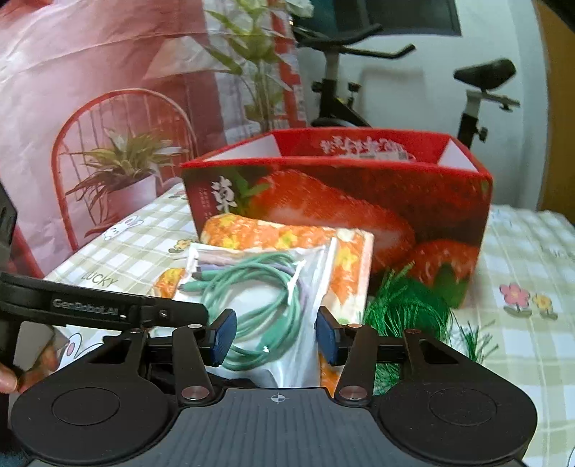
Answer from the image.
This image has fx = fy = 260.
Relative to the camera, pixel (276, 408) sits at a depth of 5.2 cm.
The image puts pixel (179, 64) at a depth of 57.8 cm.
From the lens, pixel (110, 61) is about 44.0 cm away.
